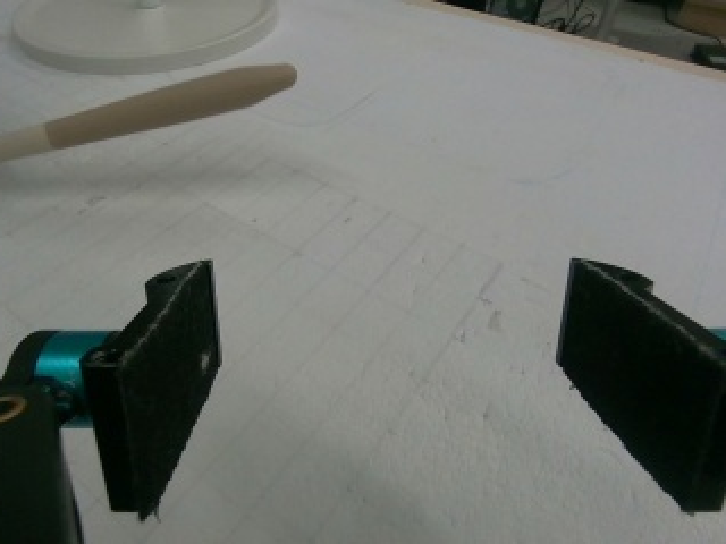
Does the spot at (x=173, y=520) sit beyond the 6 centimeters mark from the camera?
Yes
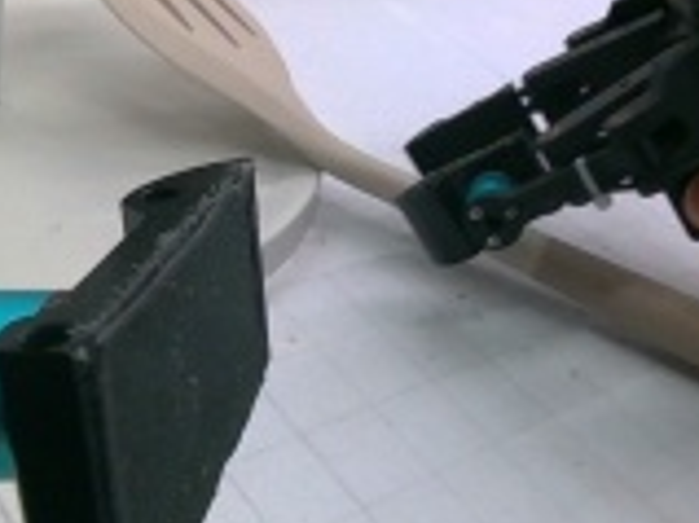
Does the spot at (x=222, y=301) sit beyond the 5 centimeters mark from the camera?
Yes
